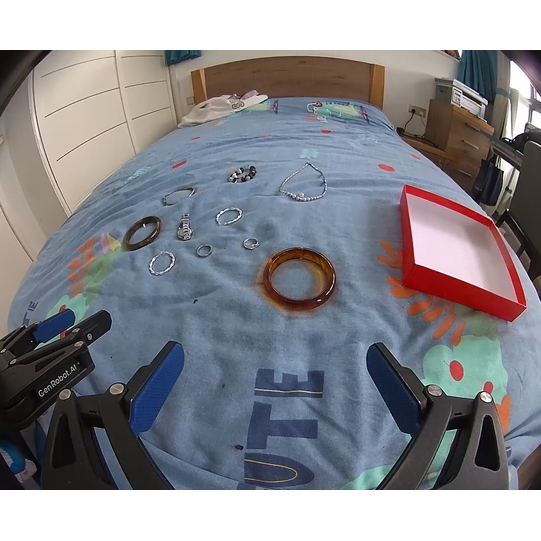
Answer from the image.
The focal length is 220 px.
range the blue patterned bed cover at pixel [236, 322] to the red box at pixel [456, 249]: 0.34 m
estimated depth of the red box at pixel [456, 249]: 0.24 m
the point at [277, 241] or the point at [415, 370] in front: the point at [415, 370]
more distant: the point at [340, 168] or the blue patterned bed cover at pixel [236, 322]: the point at [340, 168]
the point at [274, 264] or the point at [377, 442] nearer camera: the point at [377, 442]
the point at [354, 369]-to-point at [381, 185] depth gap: 0.20 m
